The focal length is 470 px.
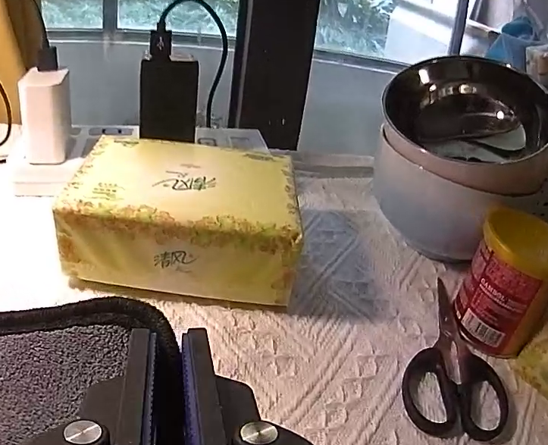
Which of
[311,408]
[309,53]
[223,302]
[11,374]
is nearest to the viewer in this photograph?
[11,374]

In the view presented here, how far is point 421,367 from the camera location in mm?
221

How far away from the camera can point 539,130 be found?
26.2 cm

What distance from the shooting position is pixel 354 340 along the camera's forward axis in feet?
0.766

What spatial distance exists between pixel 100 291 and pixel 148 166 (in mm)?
72

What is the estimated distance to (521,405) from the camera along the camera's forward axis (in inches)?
8.11

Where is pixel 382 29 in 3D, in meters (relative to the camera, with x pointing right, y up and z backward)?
(0.578, 0.942, -2.155)

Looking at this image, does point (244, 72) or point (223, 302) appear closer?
point (223, 302)

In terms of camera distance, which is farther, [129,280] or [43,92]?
[43,92]

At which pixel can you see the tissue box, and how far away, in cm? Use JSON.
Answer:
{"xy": [179, 223], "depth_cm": 21.1}

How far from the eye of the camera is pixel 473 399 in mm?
207

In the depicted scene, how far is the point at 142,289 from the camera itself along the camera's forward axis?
238mm

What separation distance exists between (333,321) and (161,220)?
105mm

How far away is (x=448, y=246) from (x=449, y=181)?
50 millimetres

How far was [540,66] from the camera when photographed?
282 mm

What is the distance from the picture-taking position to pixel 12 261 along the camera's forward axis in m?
0.235

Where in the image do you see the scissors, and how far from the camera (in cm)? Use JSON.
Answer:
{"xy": [452, 390], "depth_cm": 20.7}

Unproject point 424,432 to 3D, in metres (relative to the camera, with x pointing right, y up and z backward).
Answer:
(0.072, -0.092, -0.189)

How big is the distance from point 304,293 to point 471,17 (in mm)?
2185
